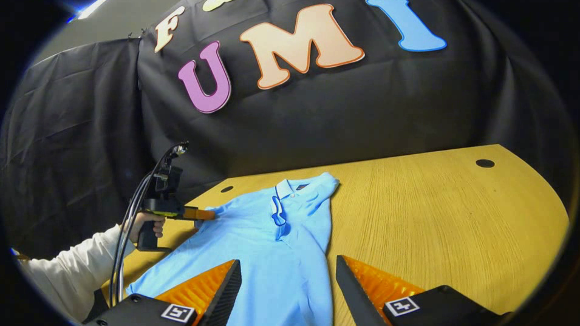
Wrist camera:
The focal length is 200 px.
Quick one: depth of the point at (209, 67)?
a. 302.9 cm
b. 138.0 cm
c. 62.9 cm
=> c
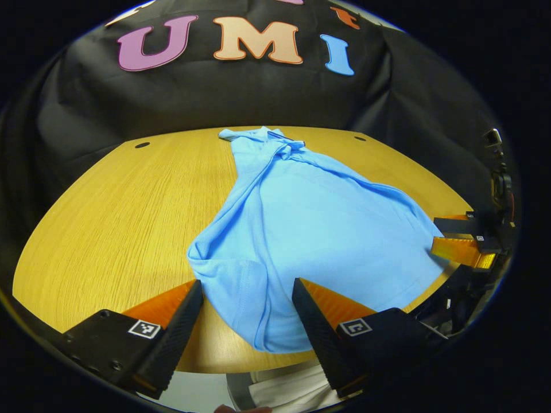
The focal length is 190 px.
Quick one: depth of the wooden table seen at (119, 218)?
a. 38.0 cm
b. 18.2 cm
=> b
